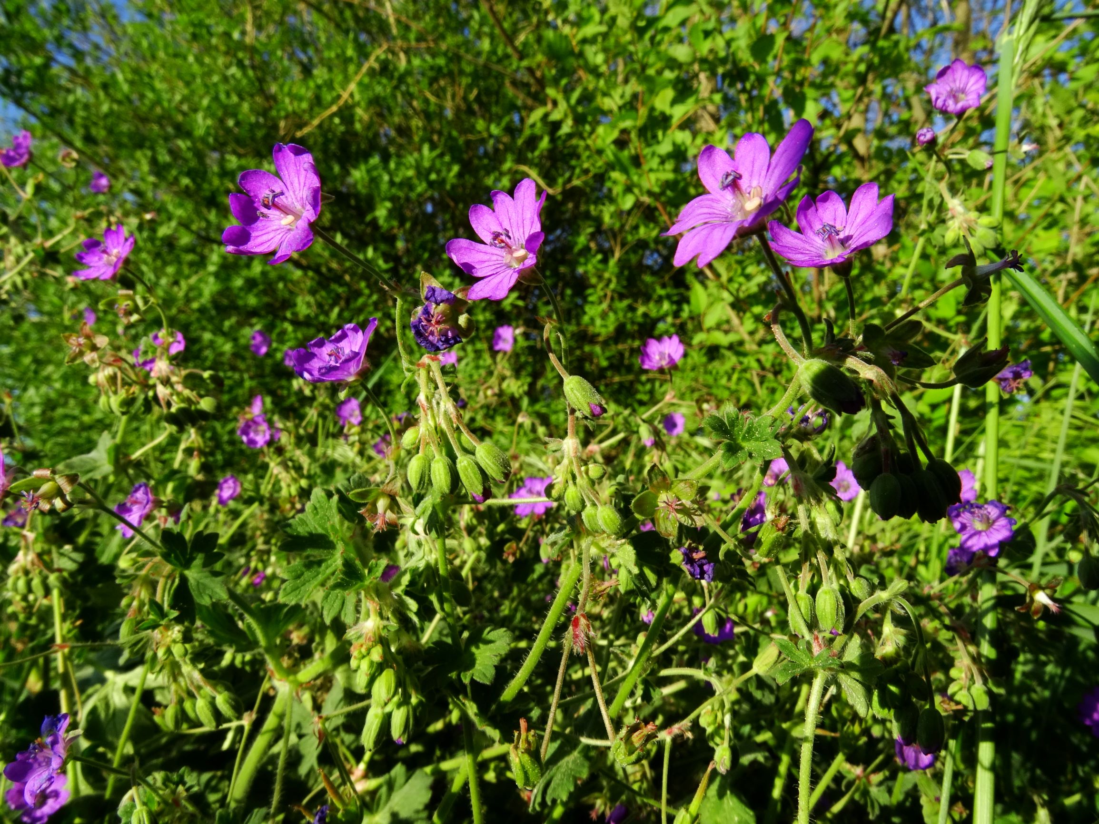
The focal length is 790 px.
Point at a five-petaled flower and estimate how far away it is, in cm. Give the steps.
Location: (738, 192)
Edge pixels: (673, 261), (808, 121)
Size in the image = sqrt((808 - 673)^2 + (261 - 121)^2) = 194 px
True size ≈ 2.4 cm
Depth = focal length * true size / size in the image = 790 * 2.4 / 194 = 9.8 cm
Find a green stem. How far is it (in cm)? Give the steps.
Location: (544, 633)
Edge pixels: (506, 703), (579, 564)
Size in the image = sqrt((579 - 506)^2 + (703 - 564)^2) = 157 px
True size ≈ 2.1 cm
Depth = focal length * true size / size in the image = 790 * 2.1 / 157 = 10.6 cm
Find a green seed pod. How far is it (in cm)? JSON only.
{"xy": [831, 387], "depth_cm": 8.4}
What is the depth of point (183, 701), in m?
0.125
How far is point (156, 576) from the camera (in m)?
0.125
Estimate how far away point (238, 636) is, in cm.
13.3
